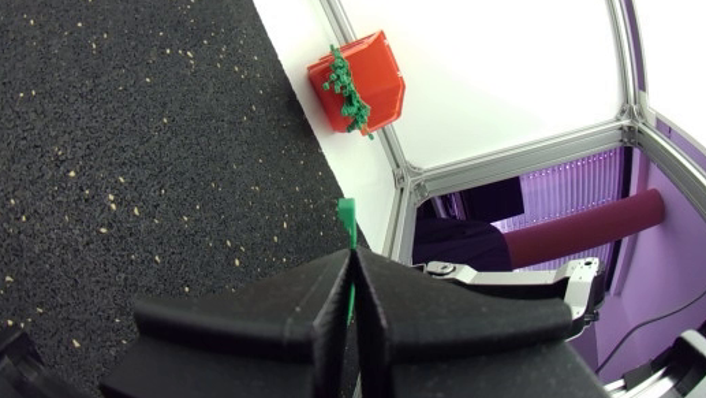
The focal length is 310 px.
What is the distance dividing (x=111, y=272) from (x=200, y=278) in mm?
81

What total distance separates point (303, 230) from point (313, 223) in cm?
2.8

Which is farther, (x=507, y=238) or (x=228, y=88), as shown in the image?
(x=507, y=238)

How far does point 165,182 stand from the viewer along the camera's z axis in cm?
21.5

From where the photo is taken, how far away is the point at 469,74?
2.327ft

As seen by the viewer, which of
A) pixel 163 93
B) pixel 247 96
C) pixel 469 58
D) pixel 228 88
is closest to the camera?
pixel 163 93

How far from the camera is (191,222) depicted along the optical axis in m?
0.233

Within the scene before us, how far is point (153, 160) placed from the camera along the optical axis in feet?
0.677

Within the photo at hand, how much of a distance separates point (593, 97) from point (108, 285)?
101.9cm

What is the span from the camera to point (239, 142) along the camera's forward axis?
0.306 m

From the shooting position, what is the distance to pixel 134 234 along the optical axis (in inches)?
7.12

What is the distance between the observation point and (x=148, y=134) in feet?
0.667

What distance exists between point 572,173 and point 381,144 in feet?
8.654

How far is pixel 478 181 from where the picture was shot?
83.9cm

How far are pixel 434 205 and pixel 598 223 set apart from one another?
171.7 cm

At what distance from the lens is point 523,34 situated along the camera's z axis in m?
0.611

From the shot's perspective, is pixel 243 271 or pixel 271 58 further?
pixel 271 58

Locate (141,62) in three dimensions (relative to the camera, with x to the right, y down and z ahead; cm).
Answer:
(-17.9, -11.1, 19.7)

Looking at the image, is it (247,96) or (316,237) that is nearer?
(247,96)

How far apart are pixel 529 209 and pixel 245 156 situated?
313.6 cm

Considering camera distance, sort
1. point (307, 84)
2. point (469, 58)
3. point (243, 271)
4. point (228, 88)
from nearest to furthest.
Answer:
point (243, 271) → point (228, 88) → point (307, 84) → point (469, 58)

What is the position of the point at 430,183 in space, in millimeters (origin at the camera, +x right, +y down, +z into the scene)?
(225, -42, 877)

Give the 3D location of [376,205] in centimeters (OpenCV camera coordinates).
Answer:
(5.1, 1.5, 68.1)
